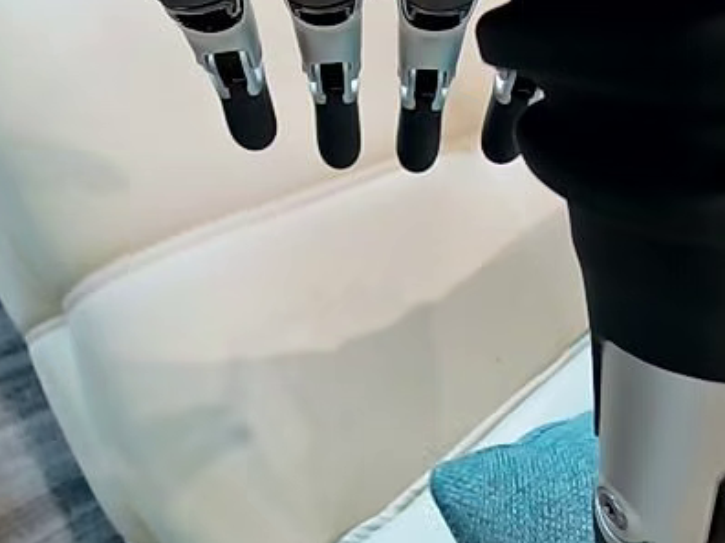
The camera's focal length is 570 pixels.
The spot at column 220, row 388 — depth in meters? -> 0.266 meters.
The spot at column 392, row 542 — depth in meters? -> 0.274 meters.
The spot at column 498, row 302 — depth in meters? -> 0.349 meters.
